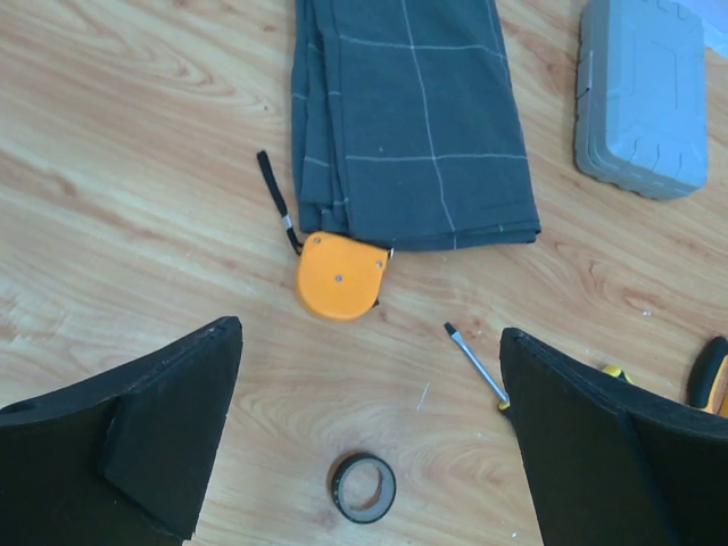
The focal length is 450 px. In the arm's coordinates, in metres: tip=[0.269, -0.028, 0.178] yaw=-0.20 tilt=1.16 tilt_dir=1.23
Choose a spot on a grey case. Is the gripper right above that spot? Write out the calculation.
Grey case: at (640, 139)
Going straight down, the gripper lands at: (296, 363)
Error right in the picture ≈ 0.275 m
Error up in the picture ≈ 0.198 m
Picture right, in the arm's axes = (cos(yaw), sin(yaw)) = (cos(-0.20), sin(-0.20)) = (0.980, -0.199)
Picture up, in the arm's axes = (-sin(yaw), cos(yaw)) = (0.199, 0.980)
Move = error right × picture right + error up × picture up = 0.275 × (0.980, -0.199) + 0.198 × (0.199, 0.980) = (0.309, 0.139) m
New position = tip + move = (0.269, -0.028) + (0.309, 0.139) = (0.578, 0.111) m
Distance to move = √(0.309² + 0.139²) = 0.339 m
Lined up (within 0.02 m)? 0.339 ≥ 0.02, so no
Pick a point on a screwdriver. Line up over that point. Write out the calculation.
Screwdriver: at (456, 336)
Going straight down, the gripper lands at: (296, 363)
Error right in the picture ≈ 0.120 m
Error up in the picture ≈ 0.025 m
Picture right, in the arm's axes = (cos(yaw), sin(yaw)) = (cos(-0.20), sin(-0.20)) = (0.980, -0.199)
Picture up, in the arm's axes = (-sin(yaw), cos(yaw)) = (0.199, 0.980)
Move = error right × picture right + error up × picture up = 0.120 × (0.980, -0.199) + 0.025 × (0.199, 0.980) = (0.123, 0.001) m
New position = tip + move = (0.269, -0.028) + (0.123, 0.001) = (0.392, -0.027) m
Distance to move = √(0.123² + 0.001²) = 0.123 m
Lined up before the move (within 0.02 m)? 0.123 ≥ 0.02, so no
